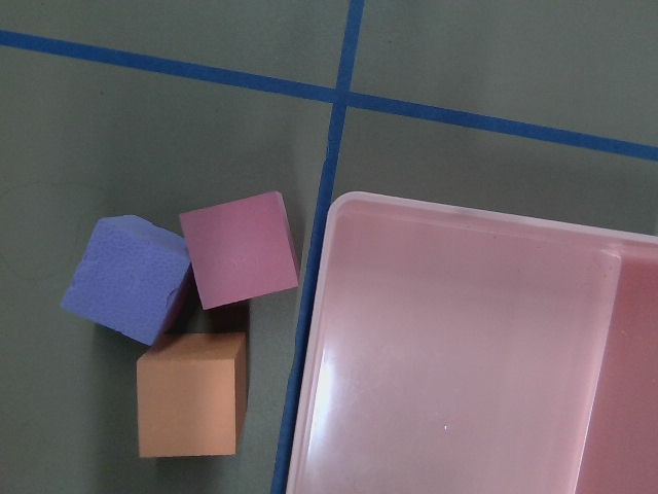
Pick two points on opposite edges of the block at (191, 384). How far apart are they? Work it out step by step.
True size ≈ 8.1 cm
Endpoints: (191, 333), (191, 455)
Size in pixels = 455 − 333 = 122 px
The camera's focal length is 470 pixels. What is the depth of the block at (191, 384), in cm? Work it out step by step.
Distance = focal length × true size ÷ size in pixels = 470 × 8.1 ÷ 122 = 31.2 cm
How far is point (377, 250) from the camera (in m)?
0.350
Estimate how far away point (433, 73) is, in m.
0.341
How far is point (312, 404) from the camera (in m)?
0.360
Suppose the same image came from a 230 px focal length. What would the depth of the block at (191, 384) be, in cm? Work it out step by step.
Distance = focal length × true size ÷ size in pixels = 230 × 8.1 ÷ 122 = 15.3 cm
